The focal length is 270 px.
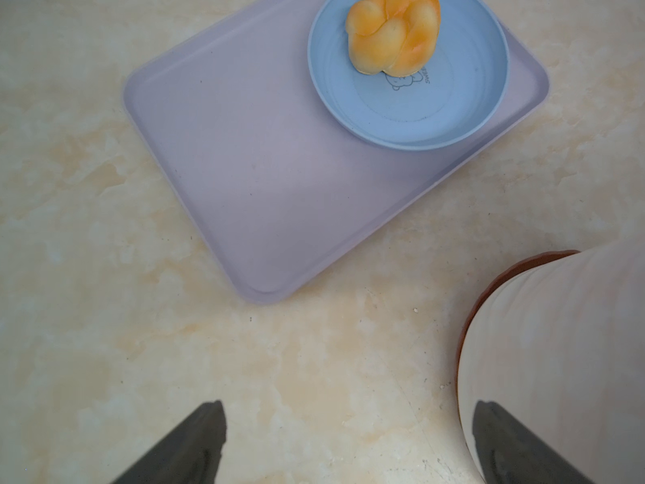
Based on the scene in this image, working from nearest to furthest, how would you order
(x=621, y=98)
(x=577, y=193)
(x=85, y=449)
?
(x=85, y=449) → (x=577, y=193) → (x=621, y=98)

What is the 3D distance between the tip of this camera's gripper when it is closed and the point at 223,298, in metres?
0.171

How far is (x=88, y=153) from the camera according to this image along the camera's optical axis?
275 millimetres

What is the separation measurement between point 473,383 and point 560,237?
0.162 m

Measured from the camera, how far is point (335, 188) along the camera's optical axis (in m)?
0.256

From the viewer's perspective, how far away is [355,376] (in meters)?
0.221

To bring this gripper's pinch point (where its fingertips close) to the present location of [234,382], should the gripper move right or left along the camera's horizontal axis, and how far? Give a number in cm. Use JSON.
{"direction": "left", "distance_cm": 7.7}

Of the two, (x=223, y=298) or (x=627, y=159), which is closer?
(x=223, y=298)

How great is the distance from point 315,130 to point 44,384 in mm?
306

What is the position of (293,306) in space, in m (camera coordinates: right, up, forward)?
(-0.024, -0.053, 0.234)

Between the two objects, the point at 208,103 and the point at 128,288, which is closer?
the point at 128,288

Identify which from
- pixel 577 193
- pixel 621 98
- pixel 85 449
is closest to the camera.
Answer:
pixel 85 449

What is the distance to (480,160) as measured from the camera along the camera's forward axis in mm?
261

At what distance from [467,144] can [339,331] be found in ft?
0.687

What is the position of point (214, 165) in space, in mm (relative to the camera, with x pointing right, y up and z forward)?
(-101, 67, 265)

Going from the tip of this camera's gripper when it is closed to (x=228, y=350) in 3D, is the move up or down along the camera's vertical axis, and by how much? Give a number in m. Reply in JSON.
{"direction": "down", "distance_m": 0.031}

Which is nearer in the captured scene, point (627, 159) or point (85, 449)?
point (85, 449)

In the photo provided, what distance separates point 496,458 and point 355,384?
5.96 inches

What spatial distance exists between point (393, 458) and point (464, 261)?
0.165 m

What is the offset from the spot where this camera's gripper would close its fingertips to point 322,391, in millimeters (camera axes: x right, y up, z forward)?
(-5, -62, 126)

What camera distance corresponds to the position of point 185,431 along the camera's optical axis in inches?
2.83

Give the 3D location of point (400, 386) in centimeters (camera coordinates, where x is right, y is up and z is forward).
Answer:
(6.5, -11.3, 21.8)

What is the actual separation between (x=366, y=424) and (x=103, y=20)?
459mm

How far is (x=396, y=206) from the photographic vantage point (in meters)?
0.251

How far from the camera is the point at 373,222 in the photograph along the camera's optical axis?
247 mm

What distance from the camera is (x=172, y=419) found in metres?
0.219

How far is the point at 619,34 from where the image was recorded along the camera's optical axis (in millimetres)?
293
